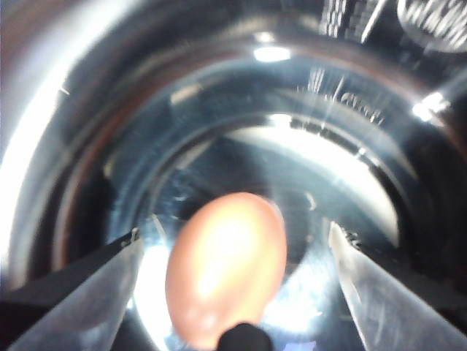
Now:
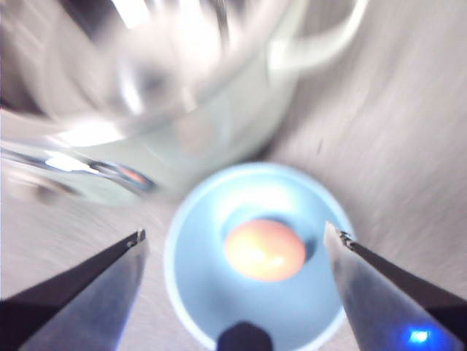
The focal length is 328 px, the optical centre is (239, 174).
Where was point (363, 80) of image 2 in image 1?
out of view
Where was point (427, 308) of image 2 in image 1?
on the gripper
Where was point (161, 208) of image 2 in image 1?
out of view
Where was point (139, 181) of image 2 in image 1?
out of view
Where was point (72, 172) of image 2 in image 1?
out of view
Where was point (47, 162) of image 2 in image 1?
out of view
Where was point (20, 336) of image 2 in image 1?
on the gripper
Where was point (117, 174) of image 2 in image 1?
out of view
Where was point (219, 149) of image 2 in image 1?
out of view
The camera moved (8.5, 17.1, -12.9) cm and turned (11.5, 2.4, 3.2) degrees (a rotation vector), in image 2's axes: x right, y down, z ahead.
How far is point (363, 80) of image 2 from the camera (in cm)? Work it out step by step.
Match in image 1: out of view, so can't triangulate
Depth by eye: about 28.4 cm
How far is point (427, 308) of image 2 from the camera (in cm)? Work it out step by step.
Match in image 1: it moves with the camera, so can't triangulate
Depth by eye: about 7.7 cm
